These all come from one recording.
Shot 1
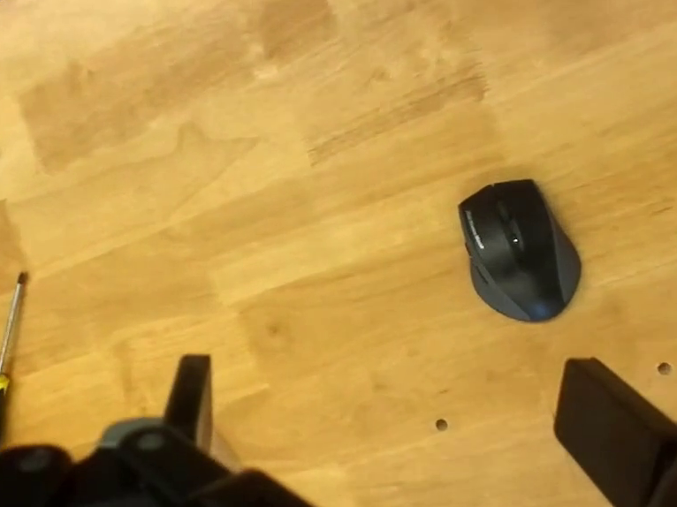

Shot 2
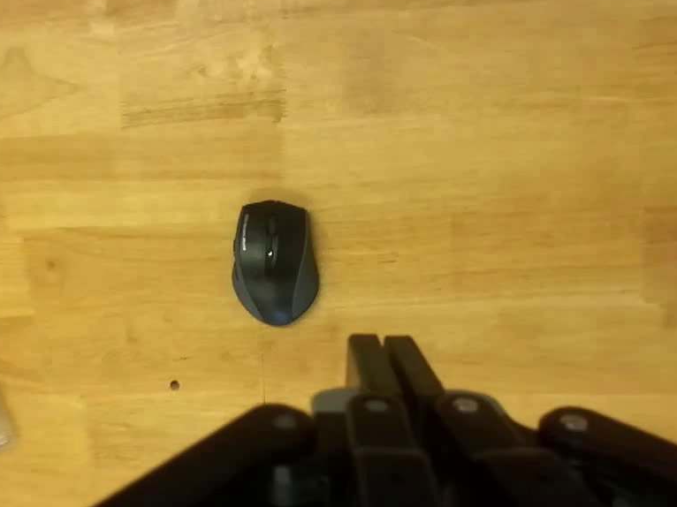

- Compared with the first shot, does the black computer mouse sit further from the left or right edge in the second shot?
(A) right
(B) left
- (A)
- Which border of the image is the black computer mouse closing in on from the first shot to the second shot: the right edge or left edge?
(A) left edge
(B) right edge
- (A)
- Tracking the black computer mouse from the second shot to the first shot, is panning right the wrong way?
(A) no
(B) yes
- (A)
